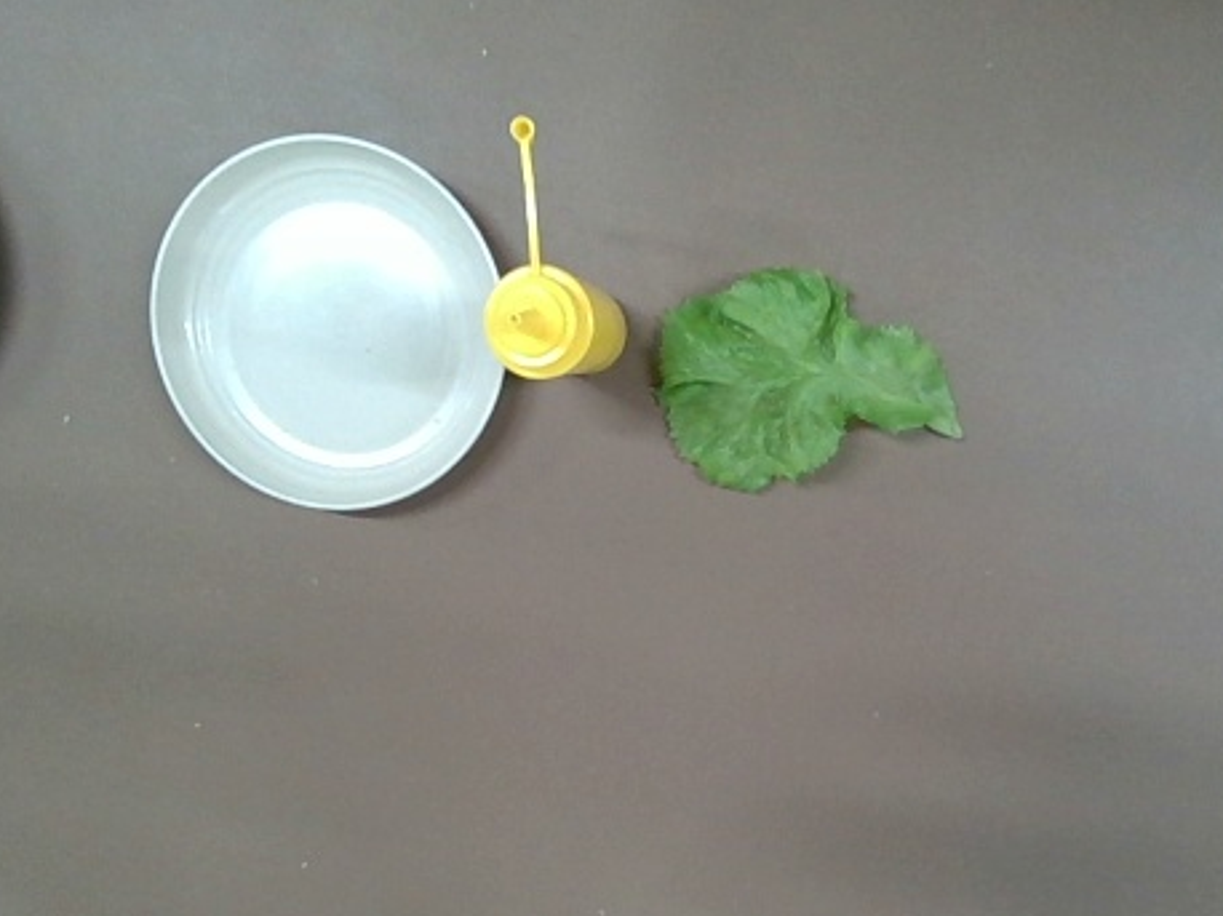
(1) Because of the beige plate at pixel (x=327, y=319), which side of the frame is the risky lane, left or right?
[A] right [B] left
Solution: [B] left
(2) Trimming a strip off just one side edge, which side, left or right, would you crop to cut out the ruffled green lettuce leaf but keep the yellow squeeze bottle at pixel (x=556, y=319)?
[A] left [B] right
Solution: [B] right
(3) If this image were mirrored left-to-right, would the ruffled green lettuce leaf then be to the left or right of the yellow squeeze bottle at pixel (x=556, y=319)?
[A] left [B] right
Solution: [A] left
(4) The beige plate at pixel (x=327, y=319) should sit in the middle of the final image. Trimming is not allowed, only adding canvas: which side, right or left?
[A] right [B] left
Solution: [B] left
